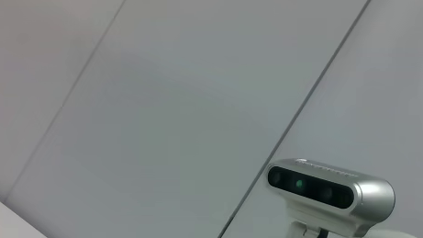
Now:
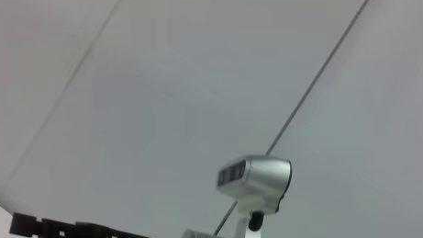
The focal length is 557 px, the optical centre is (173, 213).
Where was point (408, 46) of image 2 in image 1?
[415, 41]
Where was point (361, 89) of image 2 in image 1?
[368, 85]
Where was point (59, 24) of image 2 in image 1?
[64, 25]
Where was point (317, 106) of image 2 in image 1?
[324, 102]
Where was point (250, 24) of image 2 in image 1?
[255, 21]
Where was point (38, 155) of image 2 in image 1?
[45, 156]
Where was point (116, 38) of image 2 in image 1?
[121, 37]
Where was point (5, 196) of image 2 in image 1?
[13, 197]
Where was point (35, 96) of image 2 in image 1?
[42, 97]
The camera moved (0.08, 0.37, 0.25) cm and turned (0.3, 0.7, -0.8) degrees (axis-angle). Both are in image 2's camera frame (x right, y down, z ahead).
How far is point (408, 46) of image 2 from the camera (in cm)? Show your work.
In image 1: (415, 41)
Lens distortion: small
Corrected for the turn = (415, 41) rotated by (-0.3, -0.7, 0.8) degrees = (409, 48)
Disparity in y = 48 − 46 = 2 px, too small to triangulate
Depth ≈ 83.9 cm
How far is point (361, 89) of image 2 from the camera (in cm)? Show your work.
In image 1: (368, 85)
Lens distortion: small
Corrected for the turn = (368, 85) rotated by (-0.3, -0.7, 0.8) degrees = (362, 91)
Disparity in y = 91 − 89 = 2 px, too small to triangulate
Depth ≈ 85.5 cm
